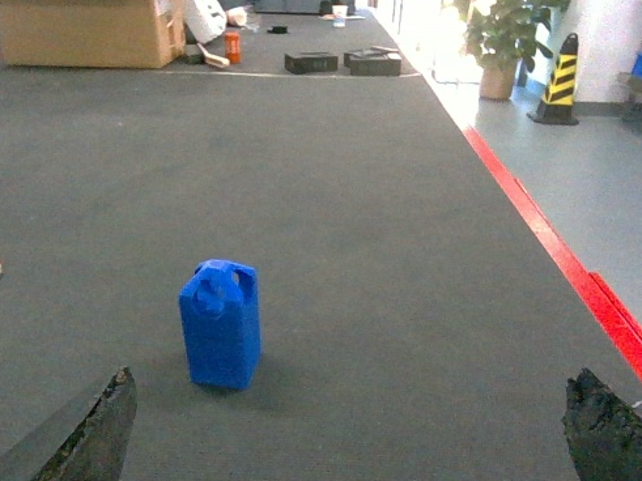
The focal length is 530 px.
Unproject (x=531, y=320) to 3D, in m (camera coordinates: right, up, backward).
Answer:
(0.191, -0.074, -0.480)

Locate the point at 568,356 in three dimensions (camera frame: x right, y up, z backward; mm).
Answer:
(205, -97, -438)

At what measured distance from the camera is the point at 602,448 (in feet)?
0.290

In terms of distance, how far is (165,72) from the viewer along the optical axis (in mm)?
1443

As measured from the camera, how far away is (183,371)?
0.401 meters

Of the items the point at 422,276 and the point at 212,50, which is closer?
the point at 422,276

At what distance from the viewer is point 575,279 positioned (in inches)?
21.64

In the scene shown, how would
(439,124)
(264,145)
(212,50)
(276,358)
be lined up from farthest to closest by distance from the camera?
(212,50) > (439,124) > (264,145) > (276,358)

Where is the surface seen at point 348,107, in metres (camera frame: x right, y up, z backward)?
(0.058, 0.282, -1.135)

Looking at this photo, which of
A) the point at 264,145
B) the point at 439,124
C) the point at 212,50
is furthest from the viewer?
the point at 212,50

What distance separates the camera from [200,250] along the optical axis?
1.896ft

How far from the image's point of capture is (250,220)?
2.142 feet

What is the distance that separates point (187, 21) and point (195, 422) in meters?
1.786

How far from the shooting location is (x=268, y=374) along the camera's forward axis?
1.318 feet

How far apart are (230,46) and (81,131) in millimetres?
720

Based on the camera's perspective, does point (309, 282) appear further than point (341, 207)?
No

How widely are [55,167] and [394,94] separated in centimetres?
76.6

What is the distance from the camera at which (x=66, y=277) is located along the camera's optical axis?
0.523 meters

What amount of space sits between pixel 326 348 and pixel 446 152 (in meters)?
0.569

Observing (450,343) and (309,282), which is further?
(309,282)

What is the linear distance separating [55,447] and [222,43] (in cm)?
203.4

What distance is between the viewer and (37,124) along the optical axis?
3.269 feet

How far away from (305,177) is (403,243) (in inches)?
9.33
